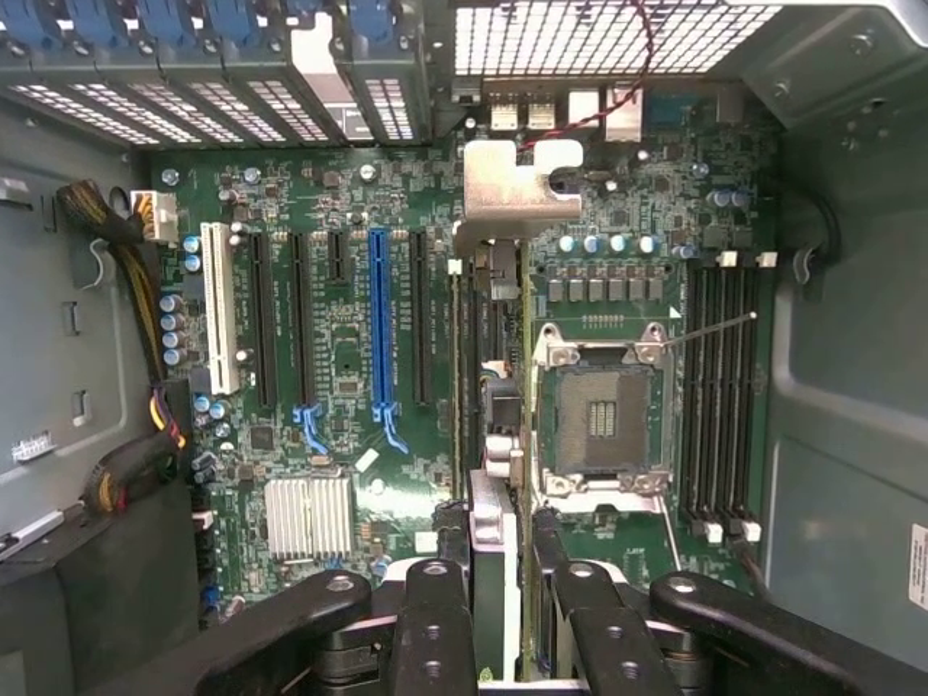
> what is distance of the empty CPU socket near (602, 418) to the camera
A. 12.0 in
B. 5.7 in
A
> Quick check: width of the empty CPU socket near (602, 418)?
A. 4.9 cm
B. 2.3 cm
A
